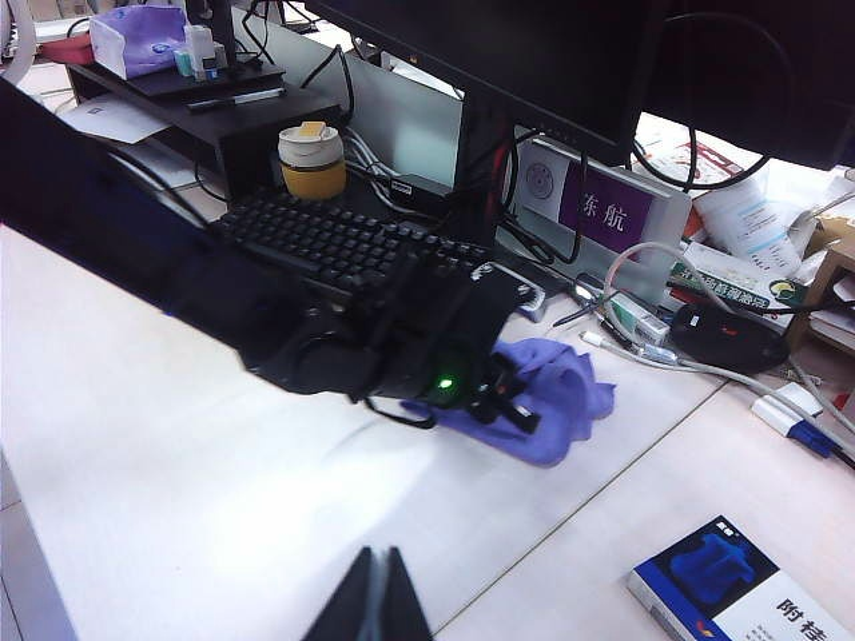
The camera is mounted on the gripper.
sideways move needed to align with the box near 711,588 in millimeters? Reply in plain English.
Close to 199 millimeters right.
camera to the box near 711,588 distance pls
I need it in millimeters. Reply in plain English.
The camera is 430 millimeters from the box near 711,588.
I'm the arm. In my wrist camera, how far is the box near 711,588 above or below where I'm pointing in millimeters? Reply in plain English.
305 millimeters down in the tool frame.
